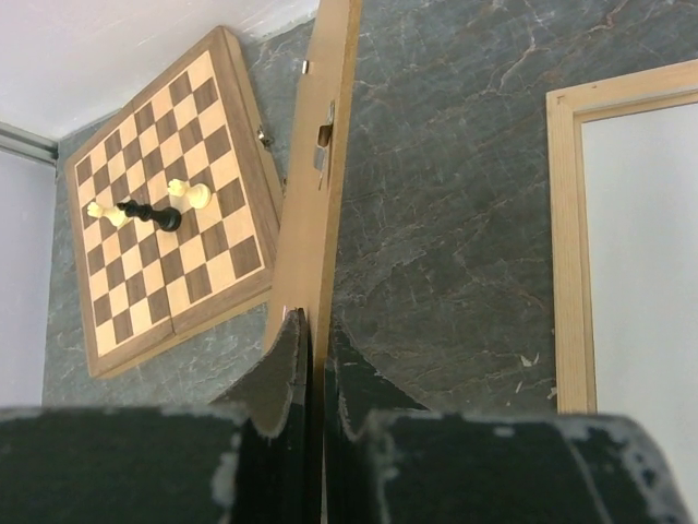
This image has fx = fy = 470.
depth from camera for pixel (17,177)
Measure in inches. 25.9 inches
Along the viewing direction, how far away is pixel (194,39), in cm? 50.2 centimeters
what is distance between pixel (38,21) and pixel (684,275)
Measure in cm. 59.6 centimeters
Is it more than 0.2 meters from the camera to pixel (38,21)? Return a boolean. true
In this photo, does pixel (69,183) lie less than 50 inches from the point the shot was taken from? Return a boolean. true
